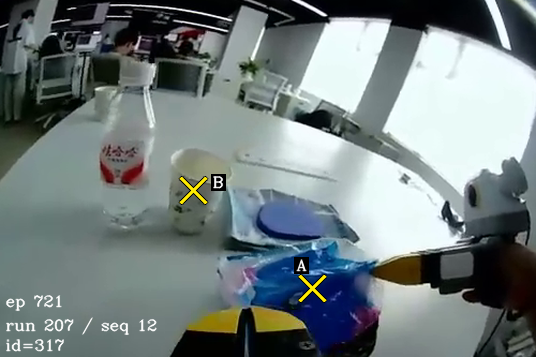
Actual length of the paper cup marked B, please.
Approximately 9.9 cm
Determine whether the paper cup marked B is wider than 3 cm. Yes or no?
Yes
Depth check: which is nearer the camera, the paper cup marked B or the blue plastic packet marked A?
The blue plastic packet
